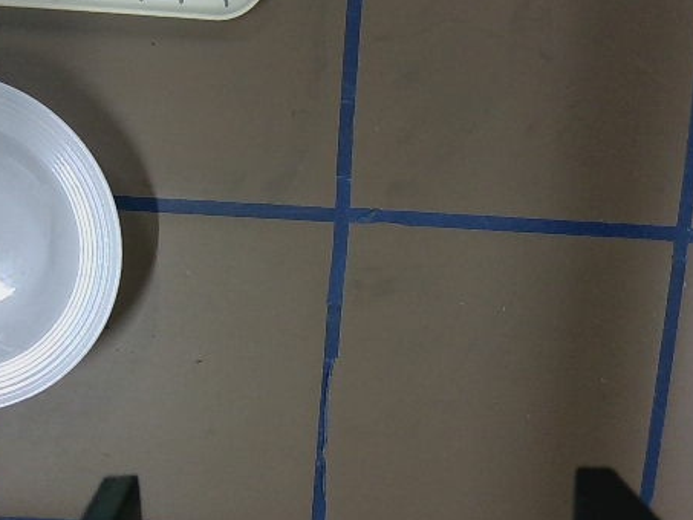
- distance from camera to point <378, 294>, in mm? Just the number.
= 500
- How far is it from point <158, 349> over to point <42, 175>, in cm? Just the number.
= 14.3
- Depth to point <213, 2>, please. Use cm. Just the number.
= 45.7
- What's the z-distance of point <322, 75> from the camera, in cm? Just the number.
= 47.2
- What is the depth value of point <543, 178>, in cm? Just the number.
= 49.5
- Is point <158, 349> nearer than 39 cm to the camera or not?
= nope
